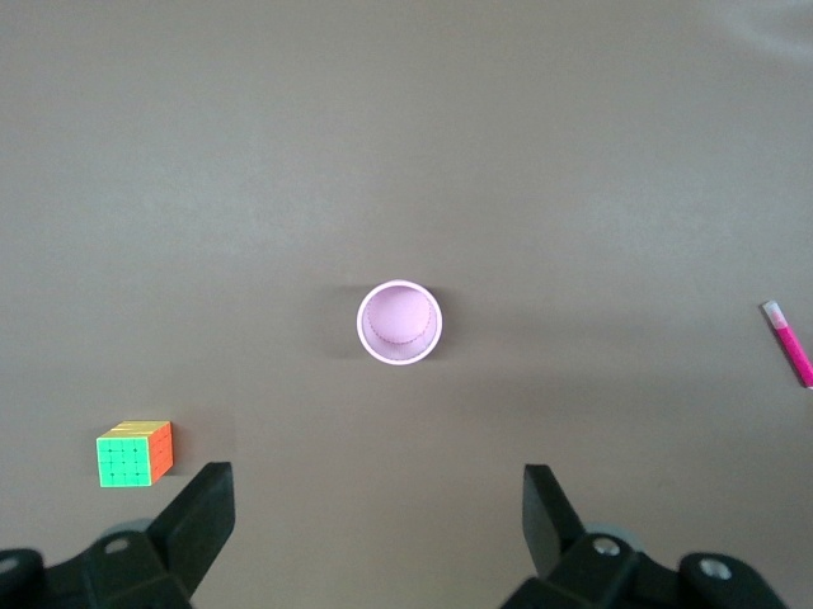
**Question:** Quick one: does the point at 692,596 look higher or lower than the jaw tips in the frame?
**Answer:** lower

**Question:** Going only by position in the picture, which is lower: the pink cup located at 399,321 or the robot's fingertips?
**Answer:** the robot's fingertips

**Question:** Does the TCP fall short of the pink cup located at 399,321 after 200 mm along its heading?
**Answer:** yes

